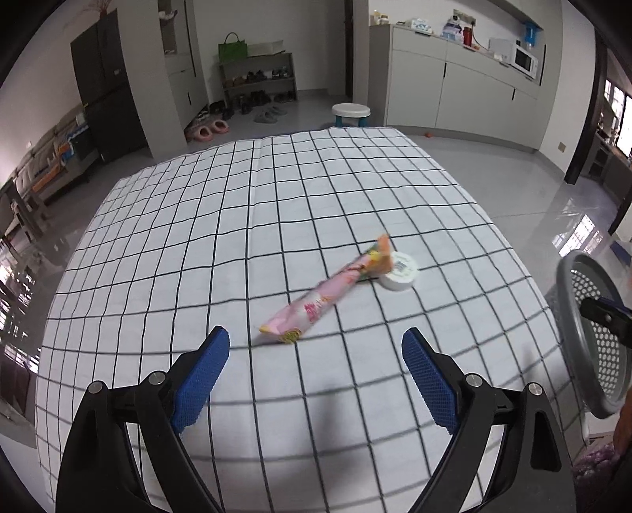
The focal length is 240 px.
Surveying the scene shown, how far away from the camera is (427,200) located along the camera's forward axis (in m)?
0.300

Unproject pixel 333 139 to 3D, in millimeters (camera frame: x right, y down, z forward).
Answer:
(33, -243, 426)

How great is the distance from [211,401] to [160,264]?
175mm

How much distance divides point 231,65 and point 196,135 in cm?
115.9

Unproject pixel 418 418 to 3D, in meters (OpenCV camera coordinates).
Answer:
(0.077, 0.116, 0.144)

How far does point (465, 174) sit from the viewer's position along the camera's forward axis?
1.192m

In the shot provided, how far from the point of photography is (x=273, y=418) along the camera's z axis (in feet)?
0.493

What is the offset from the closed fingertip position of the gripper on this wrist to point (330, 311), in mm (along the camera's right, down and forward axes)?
(12, 6, 76)

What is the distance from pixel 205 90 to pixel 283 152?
107.21 inches

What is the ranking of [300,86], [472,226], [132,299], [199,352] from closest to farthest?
[199,352]
[132,299]
[472,226]
[300,86]

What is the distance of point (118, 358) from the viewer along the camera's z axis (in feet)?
0.565

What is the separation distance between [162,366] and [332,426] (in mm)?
154

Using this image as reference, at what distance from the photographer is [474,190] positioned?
1.089 meters

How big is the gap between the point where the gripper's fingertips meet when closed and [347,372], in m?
0.068

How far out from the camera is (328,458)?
130 mm

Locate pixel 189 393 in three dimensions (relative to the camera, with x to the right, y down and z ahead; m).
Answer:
(-0.044, 0.045, 0.067)

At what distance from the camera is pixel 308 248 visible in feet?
0.825

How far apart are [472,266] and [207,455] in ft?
1.011

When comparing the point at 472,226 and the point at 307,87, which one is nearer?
the point at 472,226

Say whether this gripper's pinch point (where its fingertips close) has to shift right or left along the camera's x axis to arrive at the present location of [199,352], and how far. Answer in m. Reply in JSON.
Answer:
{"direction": "left", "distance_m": 0.046}

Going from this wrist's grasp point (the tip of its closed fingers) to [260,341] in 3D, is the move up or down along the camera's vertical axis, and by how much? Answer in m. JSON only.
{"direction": "down", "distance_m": 0.029}

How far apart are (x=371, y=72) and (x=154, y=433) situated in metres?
1.954

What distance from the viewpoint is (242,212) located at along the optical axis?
0.293 m

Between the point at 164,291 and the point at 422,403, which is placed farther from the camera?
the point at 164,291

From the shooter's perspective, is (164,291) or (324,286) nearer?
(324,286)

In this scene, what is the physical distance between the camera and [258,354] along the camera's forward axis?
183mm

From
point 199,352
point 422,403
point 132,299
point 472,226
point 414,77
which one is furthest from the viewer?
point 414,77
